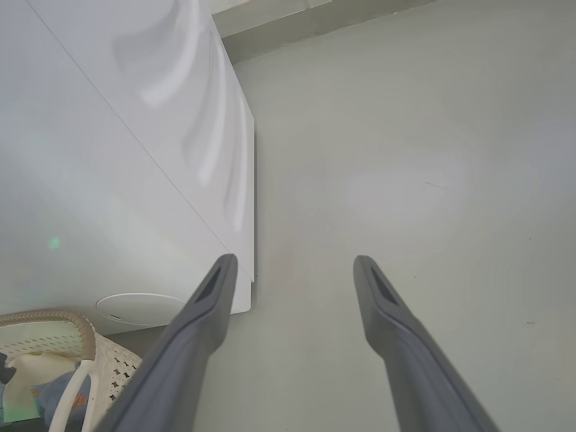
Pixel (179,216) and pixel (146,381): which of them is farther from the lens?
Pixel (179,216).

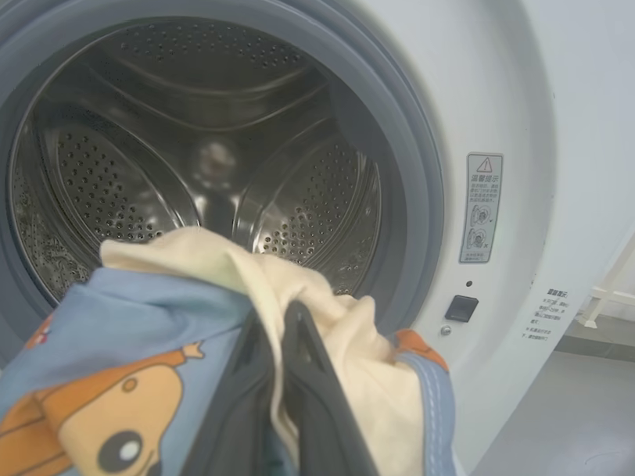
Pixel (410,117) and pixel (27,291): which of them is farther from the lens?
Pixel (27,291).

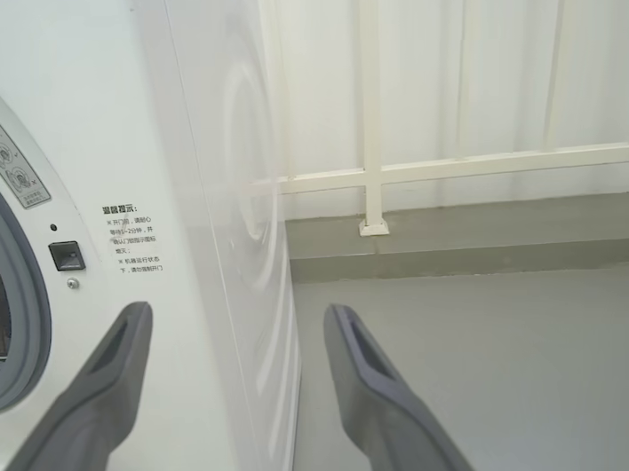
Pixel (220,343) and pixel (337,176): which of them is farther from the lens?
Pixel (337,176).

